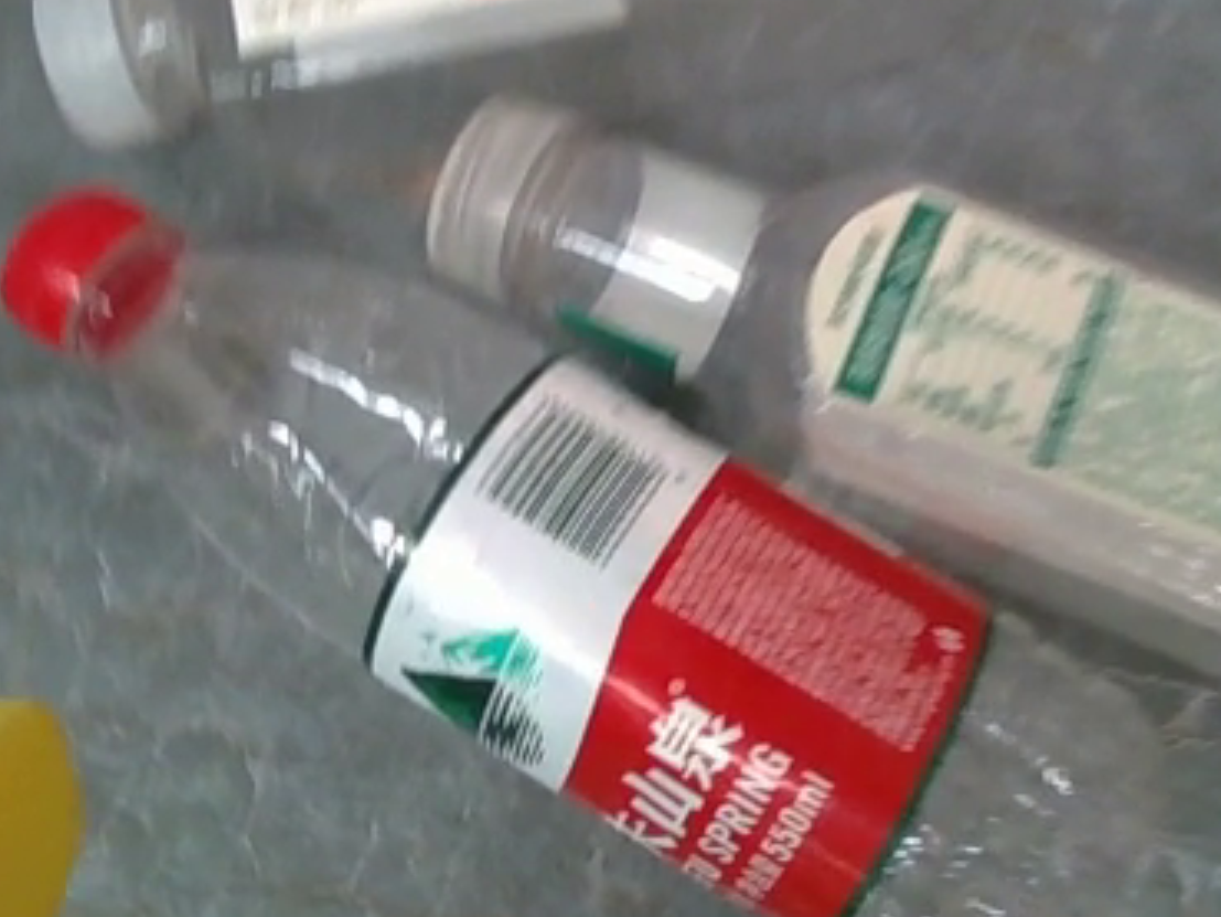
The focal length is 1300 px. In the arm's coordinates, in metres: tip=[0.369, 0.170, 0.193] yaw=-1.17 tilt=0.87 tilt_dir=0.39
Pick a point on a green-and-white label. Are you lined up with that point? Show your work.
Green-and-white label: pixel (971, 326)
Where the gripper would land if it went straight down: (714, 813)
Offset right in the image: about 0.043 m
Offset up in the image: about 0.076 m
Image right, in the arm's axes = (cos(yaw), sin(yaw)) = (cos(-1.17), sin(-1.17)) = (0.390, -0.921)
Image up, in the arm's axes = (-sin(yaw), cos(yaw)) = (0.921, 0.390)
Move = offset right * image right + offset up * image up = 0.043 * (0.390, -0.921) + 0.076 * (0.921, 0.390) = (0.087, -0.010) m
Goal = tip + move = (0.369, 0.170) + (0.087, -0.010) = (0.456, 0.160) m
Distance to move = sqrt(0.087^2 + (-0.010)^2) = 0.088 m
Lined up (within 0.02 m)? 0.088 >= 0.02, so no
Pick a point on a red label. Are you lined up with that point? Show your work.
Red label: pixel (779, 703)
Where the gripper would land if it went straight down: (714, 813)
Offset right in the image: about 0.010 m
Offset up in the image: about 0.015 m
Image right, in the arm's axes = (cos(yaw), sin(yaw)) = (cos(-1.17), sin(-1.17)) = (0.390, -0.921)
Image up, in the arm's axes = (-sin(yaw), cos(yaw)) = (0.921, 0.390)
Move = offset right * image right + offset up * image up = 0.010 * (0.390, -0.921) + 0.015 * (0.921, 0.390) = (0.018, -0.003) m
Goal = tip + move = (0.369, 0.170) + (0.018, -0.003) = (0.387, 0.167) m
Distance to move = sqrt(0.018^2 + (-0.003)^2) = 0.018 m
Lined up (within 0.02 m)? 0.018 < 0.02, so yes
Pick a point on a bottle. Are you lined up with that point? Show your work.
Bottle: pixel (1176, 465)
Where the gripper would land if it went straight down: (714, 813)
Offset right in the image: about 0.075 m
Offset up in the image: about 0.052 m
Image right, in the arm's axes = (cos(yaw), sin(yaw)) = (cos(-1.17), sin(-1.17)) = (0.390, -0.921)
Image up, in the arm's axes = (-sin(yaw), cos(yaw)) = (0.921, 0.390)
Move = offset right * image right + offset up * image up = 0.075 * (0.390, -0.921) + 0.052 * (0.921, 0.390) = (0.077, -0.049) m
Goal = tip + move = (0.369, 0.170) + (0.077, -0.049) = (0.446, 0.121) m
Distance to move = sqrt(0.077^2 + (-0.049)^2) = 0.091 m
Lined up (within 0.02 m)? 0.091 >= 0.02, so no
